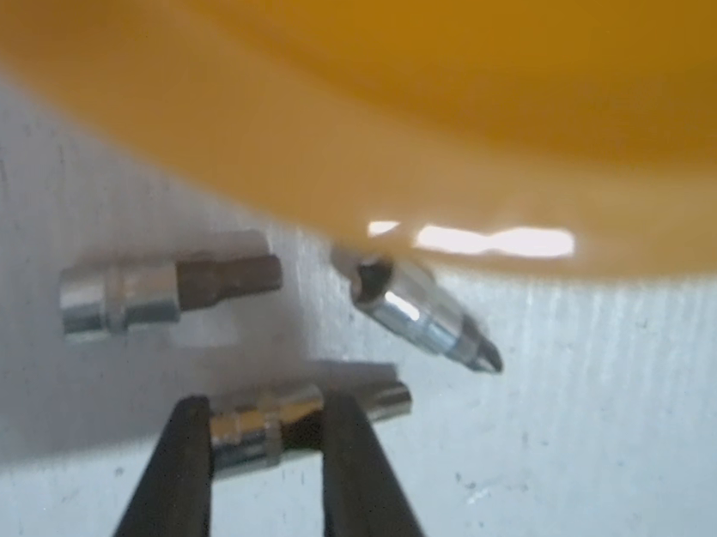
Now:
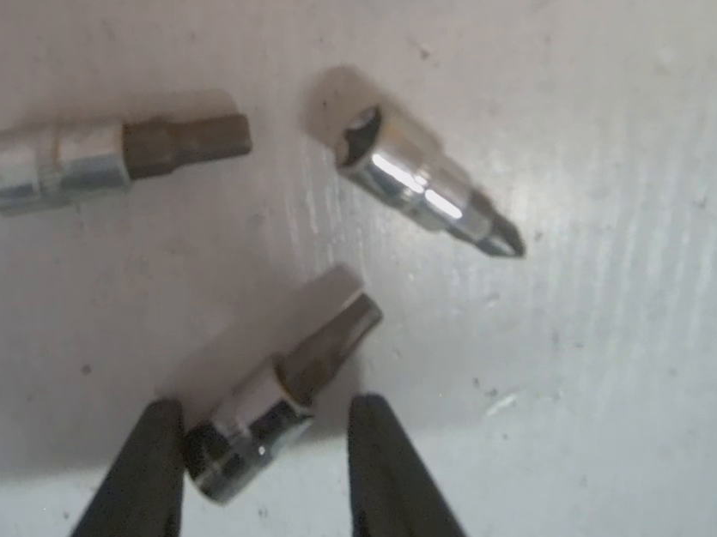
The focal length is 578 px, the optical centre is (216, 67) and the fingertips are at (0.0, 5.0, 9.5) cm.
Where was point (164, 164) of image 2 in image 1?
[209, 299]
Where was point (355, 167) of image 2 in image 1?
[369, 304]
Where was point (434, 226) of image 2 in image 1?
[432, 351]
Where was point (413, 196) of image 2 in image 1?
[417, 327]
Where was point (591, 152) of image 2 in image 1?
[555, 283]
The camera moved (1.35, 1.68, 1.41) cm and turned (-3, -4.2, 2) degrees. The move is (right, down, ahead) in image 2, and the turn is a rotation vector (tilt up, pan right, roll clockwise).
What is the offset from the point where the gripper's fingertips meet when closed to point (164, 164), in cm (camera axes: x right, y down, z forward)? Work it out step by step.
Match in image 1: (209, 299)
Lens distortion: small, but non-square pixels can throw off triangulation
Depth by eye ≈ 7.6 cm
Right of the camera = (x - centre x) * depth / focal length = (164 - 216) * 7.6 / 578 = -0.7 cm
Down from the camera = (y - centre y) * depth / focal length = (164 - 67) * 7.6 / 578 = 1.3 cm
From the fingertips = (right, down, depth) - fingertips = (-0.7, 1.3, 7.6) - (0.0, 5.0, 9.5) = (-0.7, -3.7, -1.9) cm
Would the fingertips close on that exact spot? no
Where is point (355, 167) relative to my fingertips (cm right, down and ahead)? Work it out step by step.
Match in image 1: (369, 304)
Lens distortion: small, but non-square pixels can throw off triangulation
Depth by eye ≈ 7.9 cm
Right of the camera = (x - centre x) * depth / focal length = (355 - 216) * 7.9 / 578 = 1.9 cm
Down from the camera = (y - centre y) * depth / focal length = (167 - 67) * 7.9 / 578 = 1.4 cm
From the fingertips = (right, down, depth) - fingertips = (1.9, 1.4, 7.9) - (0.0, 5.0, 9.5) = (1.9, -3.6, -1.6) cm
Would the fingertips close on that exact spot? no
